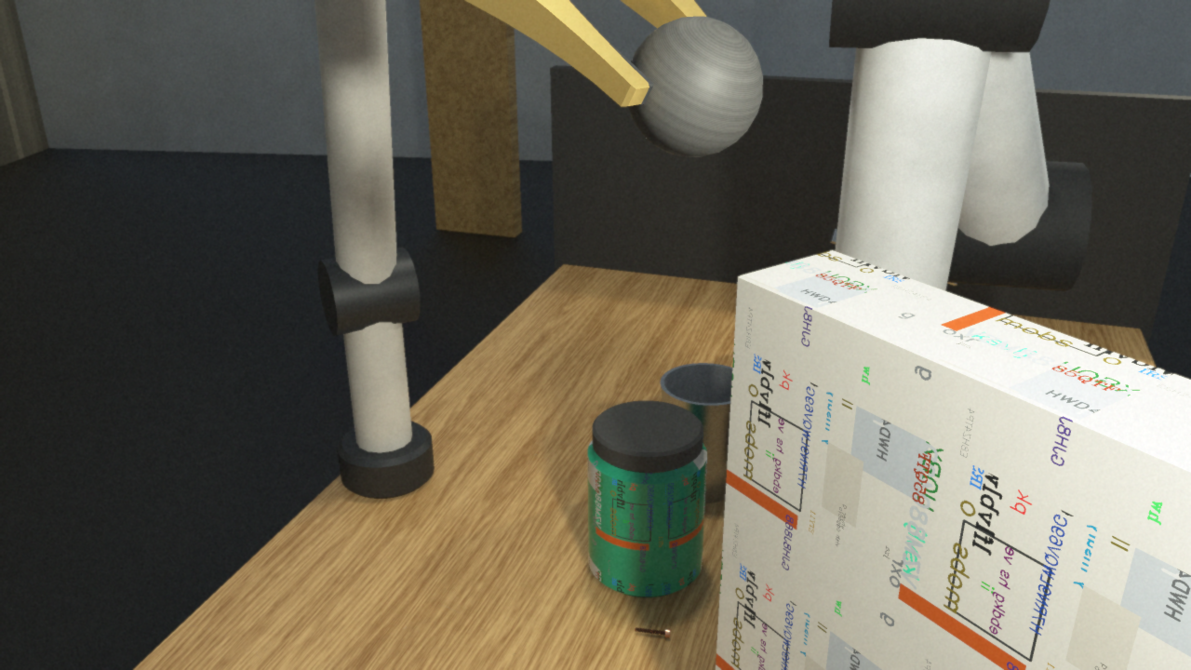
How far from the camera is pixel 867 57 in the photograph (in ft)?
1.775

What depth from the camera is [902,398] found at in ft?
1.127

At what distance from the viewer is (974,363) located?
32.5 centimetres

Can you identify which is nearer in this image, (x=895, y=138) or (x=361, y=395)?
(x=895, y=138)

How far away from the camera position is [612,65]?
269 millimetres

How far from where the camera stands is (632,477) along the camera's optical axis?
2.035 feet

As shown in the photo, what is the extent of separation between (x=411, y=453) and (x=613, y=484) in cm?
20.9

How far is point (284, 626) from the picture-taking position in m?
0.637

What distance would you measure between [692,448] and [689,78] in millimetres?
385

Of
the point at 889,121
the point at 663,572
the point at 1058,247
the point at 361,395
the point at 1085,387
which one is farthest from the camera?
the point at 361,395

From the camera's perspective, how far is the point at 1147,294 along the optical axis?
3.427ft

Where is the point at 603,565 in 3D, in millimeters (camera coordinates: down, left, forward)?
(154, -5, 659)

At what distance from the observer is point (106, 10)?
13.722 ft

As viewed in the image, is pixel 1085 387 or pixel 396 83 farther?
pixel 396 83

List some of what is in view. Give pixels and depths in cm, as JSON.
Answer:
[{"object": "jar", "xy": [646, 498], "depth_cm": 62.2}]

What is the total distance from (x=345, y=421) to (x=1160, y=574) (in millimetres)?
1994

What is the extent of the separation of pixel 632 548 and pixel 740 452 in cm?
23.2

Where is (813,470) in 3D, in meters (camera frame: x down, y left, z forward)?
(0.054, -0.086, 0.391)
